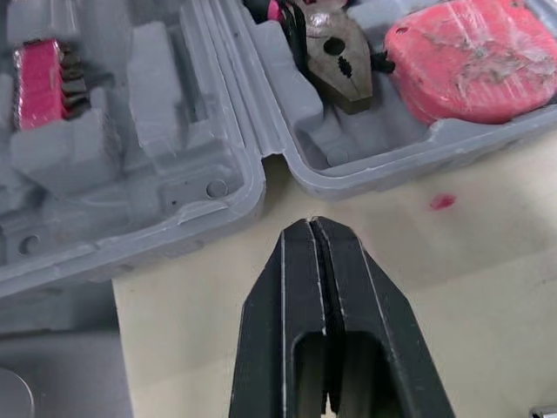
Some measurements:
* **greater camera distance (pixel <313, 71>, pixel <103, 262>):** Pixel <313, 71>
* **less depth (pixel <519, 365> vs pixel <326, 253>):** Pixel <326, 253>
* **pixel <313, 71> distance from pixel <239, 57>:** 2.9 cm
